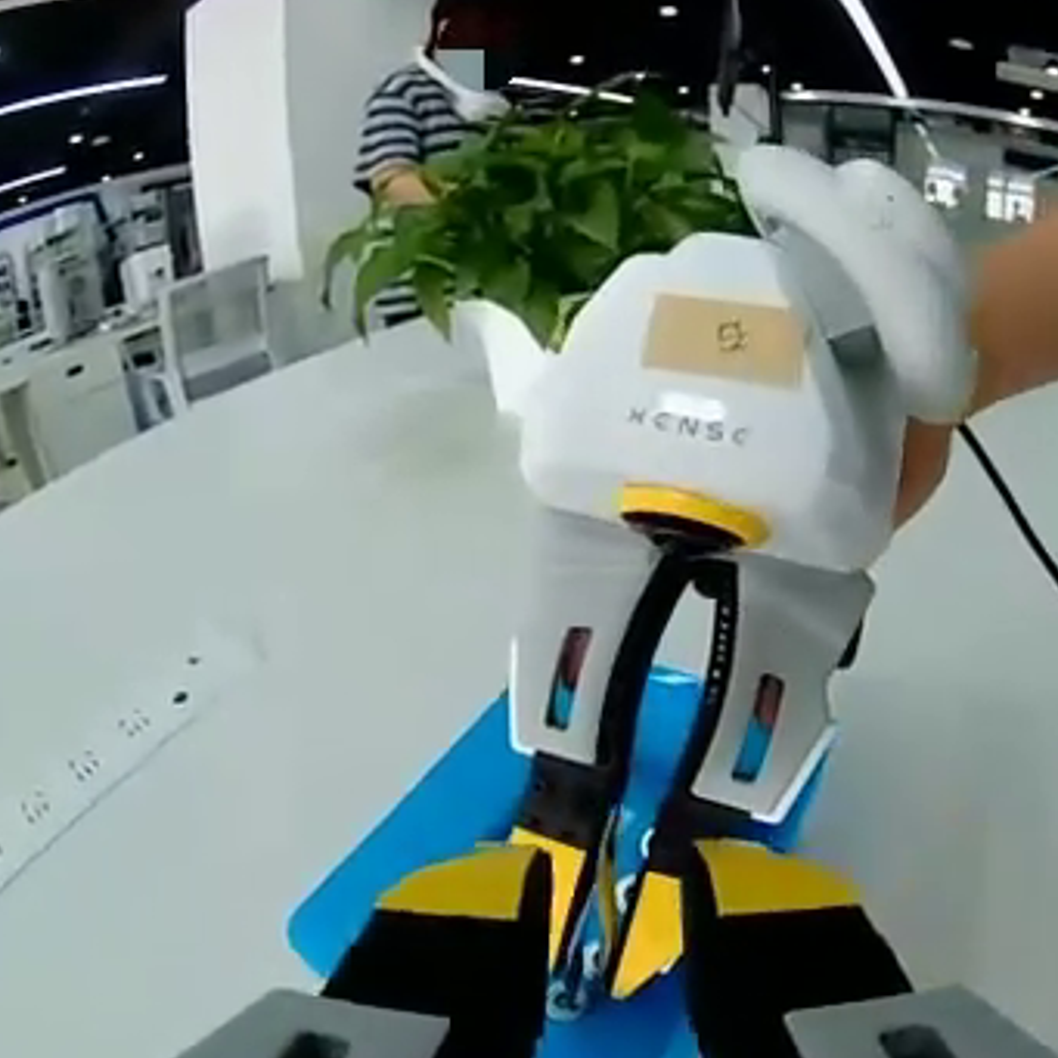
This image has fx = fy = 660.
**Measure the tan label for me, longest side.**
25 mm.

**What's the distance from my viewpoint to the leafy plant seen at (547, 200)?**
465 mm.

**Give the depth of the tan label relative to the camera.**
97 mm.

